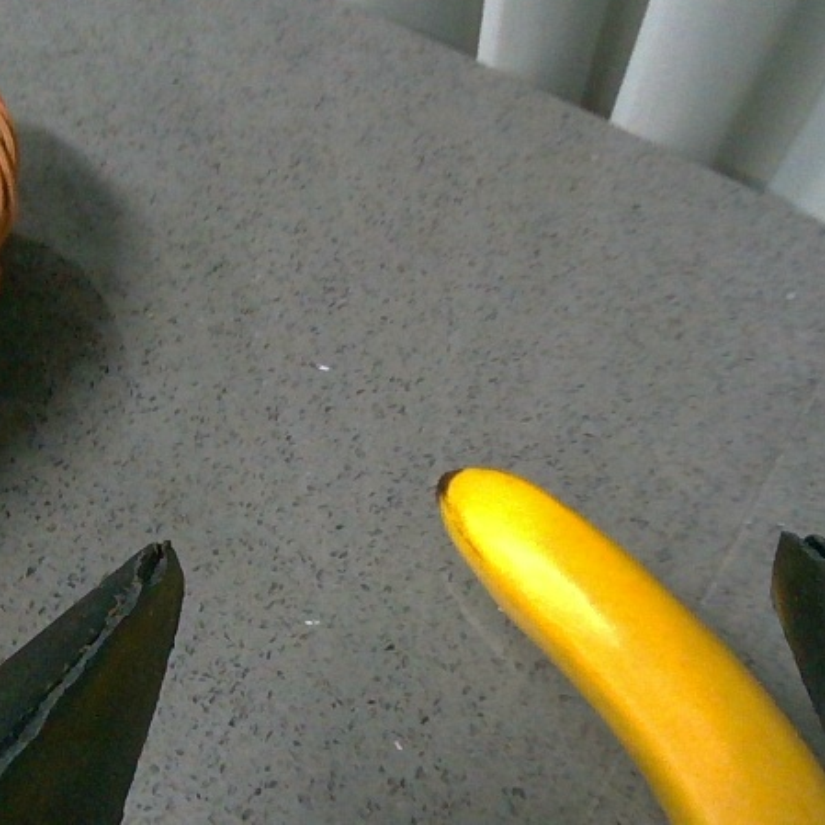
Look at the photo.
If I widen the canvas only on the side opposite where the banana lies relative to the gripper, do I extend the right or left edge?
Left
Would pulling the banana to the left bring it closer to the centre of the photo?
Yes
